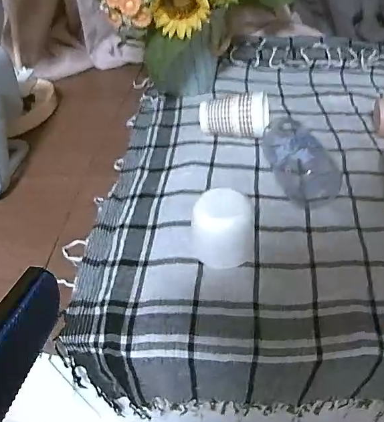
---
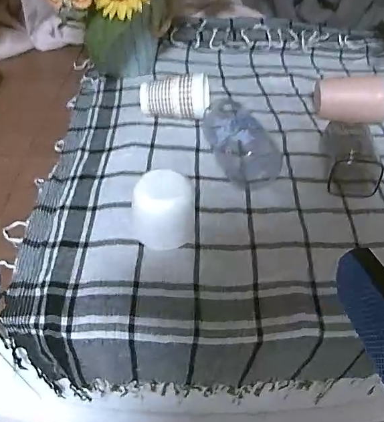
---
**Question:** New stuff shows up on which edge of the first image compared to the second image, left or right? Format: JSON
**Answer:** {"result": "left"}

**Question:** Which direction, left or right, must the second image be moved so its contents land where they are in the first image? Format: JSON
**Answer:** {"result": "right"}

